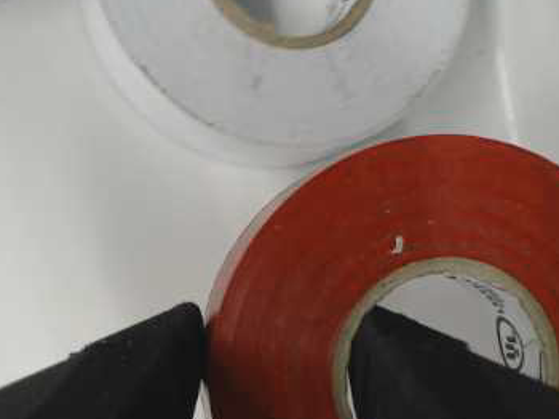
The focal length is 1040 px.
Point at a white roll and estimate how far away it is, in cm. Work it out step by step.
Location: (254, 96)
Edge pixels: (91, 35), (459, 35)
Size in pixels = 459 - 91 = 368 px
Physical size: about 7.2 cm
Depth = focal length * physical size / size in pixels = 1040 * 7.2 / 368 = 20.3 cm
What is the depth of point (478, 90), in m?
0.227
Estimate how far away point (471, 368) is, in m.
0.119
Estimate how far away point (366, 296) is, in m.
0.145
